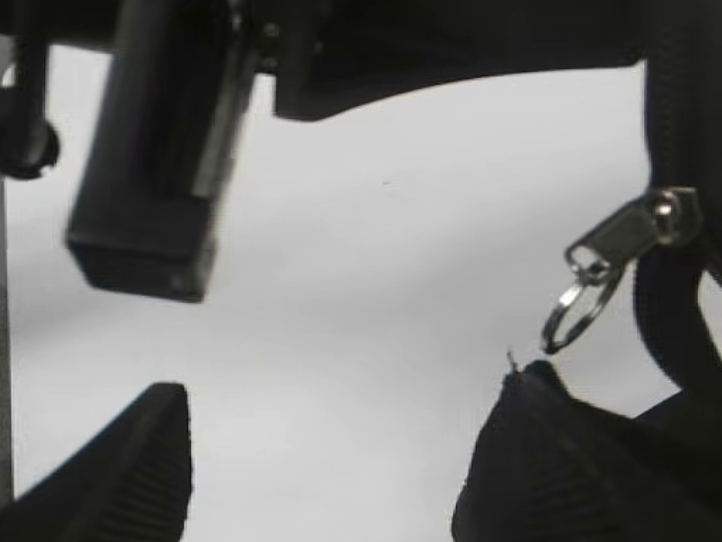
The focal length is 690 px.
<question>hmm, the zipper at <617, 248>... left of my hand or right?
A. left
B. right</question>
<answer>B. right</answer>
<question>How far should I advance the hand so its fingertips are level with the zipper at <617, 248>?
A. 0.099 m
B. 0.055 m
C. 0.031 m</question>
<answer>C. 0.031 m</answer>
